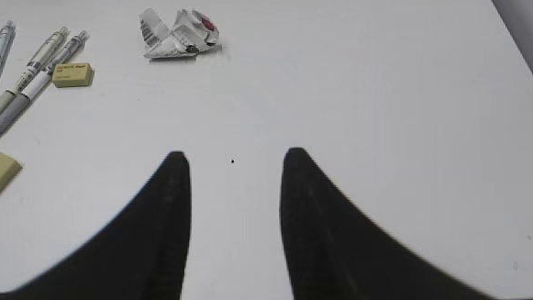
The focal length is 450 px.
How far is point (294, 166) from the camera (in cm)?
10.7
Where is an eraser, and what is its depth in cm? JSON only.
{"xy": [2, 169], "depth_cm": 36.2}
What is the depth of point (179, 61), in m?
0.44
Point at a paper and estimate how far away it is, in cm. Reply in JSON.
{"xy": [194, 35], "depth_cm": 43.7}
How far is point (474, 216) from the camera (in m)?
0.33
